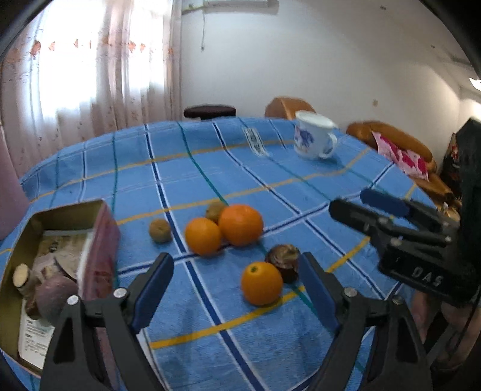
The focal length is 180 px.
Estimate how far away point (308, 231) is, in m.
0.209
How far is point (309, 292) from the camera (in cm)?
8.8
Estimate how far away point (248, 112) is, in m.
2.232
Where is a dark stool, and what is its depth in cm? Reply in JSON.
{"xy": [204, 112], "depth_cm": 177.1}
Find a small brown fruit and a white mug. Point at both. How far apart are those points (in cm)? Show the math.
Small brown fruit: pixel (159, 228), depth ≈ 17.9 cm
White mug: pixel (314, 139), depth ≈ 36.3 cm
Difference across the image ≈ 30.8 cm
Depth difference = 36.3 − 17.9 = 18.4 cm
Total distance = √(difference across the image² + depth difference²) = √(30.8² + 18.4²) = 35.9 cm
